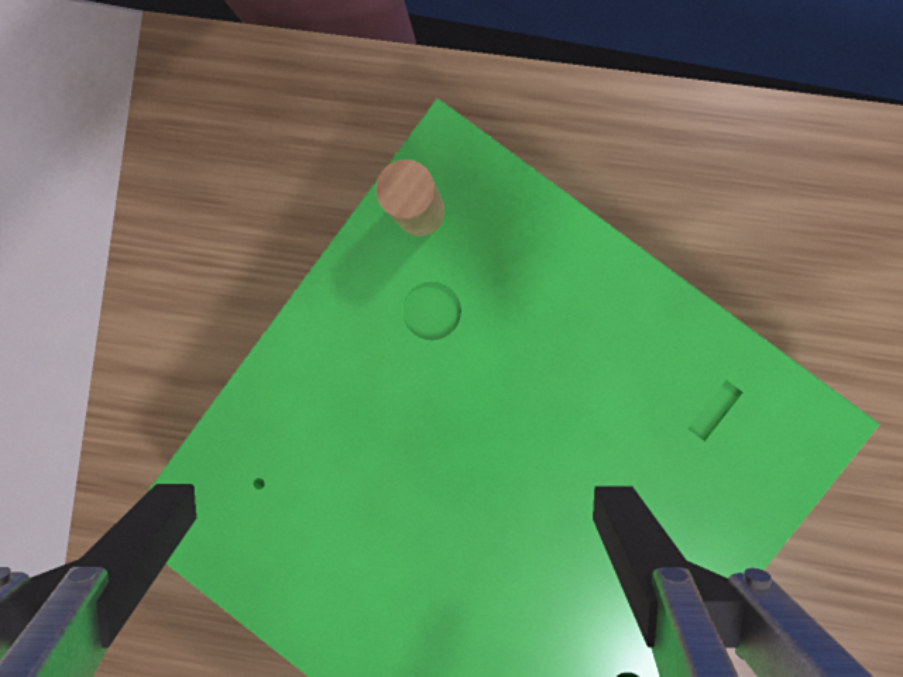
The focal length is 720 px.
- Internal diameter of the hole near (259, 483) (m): 0.004 meters
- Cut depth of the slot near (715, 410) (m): 0.003 meters
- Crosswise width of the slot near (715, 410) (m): 0.007 meters
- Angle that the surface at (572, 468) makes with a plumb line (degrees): 90 deg
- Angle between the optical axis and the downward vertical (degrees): 4 deg
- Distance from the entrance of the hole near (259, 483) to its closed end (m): 0.004 meters
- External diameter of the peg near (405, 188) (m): 0.018 meters
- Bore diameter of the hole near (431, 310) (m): 0.022 meters
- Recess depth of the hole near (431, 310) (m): 0.003 meters
